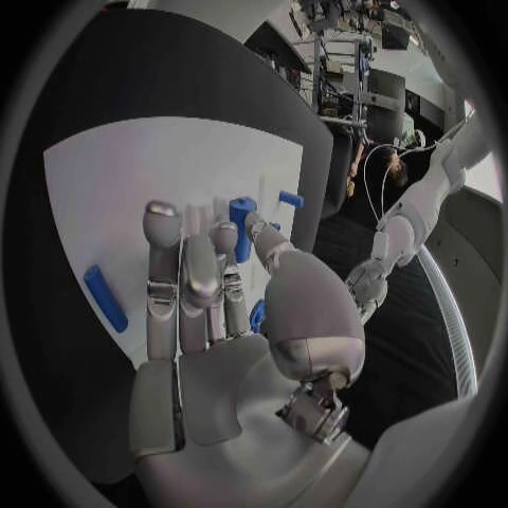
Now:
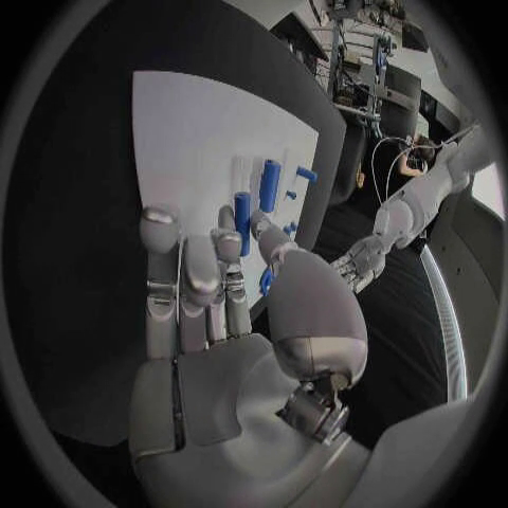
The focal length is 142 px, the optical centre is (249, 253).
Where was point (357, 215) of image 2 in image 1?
[350, 224]
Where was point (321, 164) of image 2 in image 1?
[308, 183]
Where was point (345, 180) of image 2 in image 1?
[335, 191]
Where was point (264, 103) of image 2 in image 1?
[230, 124]
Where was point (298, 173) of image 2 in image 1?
[282, 199]
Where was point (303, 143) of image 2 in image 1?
[286, 163]
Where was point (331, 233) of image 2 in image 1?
[325, 246]
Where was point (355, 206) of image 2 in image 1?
[347, 215]
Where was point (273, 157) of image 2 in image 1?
[248, 188]
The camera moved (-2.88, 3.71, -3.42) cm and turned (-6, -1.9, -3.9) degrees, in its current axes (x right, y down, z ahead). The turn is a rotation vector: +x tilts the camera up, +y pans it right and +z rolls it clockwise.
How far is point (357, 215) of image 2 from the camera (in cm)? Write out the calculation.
Match in image 1: (350, 224)
Lens distortion: too large to triangulate
Depth by eye: about 212.0 cm
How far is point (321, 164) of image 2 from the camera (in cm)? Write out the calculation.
Match in image 1: (308, 183)
Lens distortion: too large to triangulate
Depth by eye: about 39.9 cm
